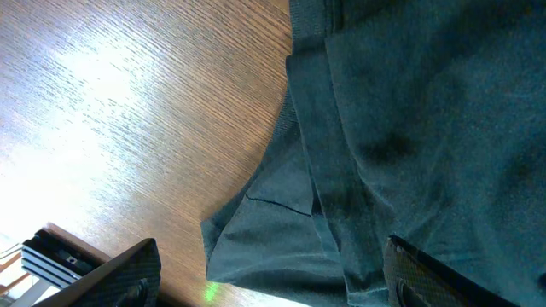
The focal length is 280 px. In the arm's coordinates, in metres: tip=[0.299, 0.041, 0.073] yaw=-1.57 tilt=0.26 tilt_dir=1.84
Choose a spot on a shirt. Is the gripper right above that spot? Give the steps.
Shirt: at (409, 111)
Spot straight below the gripper: (305, 149)
Offset right in the image ≈ 0.051 m
Offset up in the image ≈ 0.026 m
Image right, in the arm's axes = (cos(yaw), sin(yaw)) = (cos(-1.57), sin(-1.57)) = (0.001, -1.000)
Image up, in the arm's axes = (-sin(yaw), cos(yaw)) = (1.000, 0.001)
Move = offset right × image right + offset up × image up = 0.051 × (0.001, -1.000) + 0.026 × (1.000, 0.001) = (0.026, -0.051) m
New position = tip + move = (0.299, 0.041) + (0.026, -0.051) = (0.325, -0.010) m
Distance to move = √(0.026² + (-0.051)²) = 0.057 m
Lined up (within 0.02 m)? 0.057 ≥ 0.02, so no
